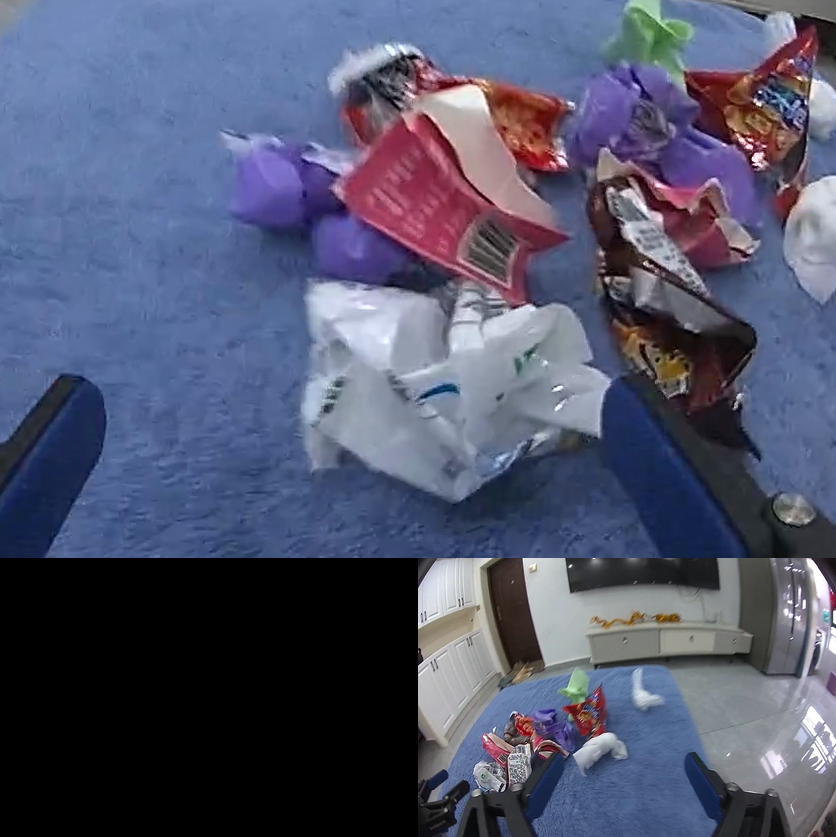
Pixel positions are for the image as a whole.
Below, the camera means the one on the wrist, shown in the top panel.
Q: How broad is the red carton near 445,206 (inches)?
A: 1.8 in
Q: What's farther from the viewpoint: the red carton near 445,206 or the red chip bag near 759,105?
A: the red chip bag
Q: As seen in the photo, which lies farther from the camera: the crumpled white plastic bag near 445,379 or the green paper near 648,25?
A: the green paper
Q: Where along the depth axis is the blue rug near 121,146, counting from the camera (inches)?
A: 10.2 in
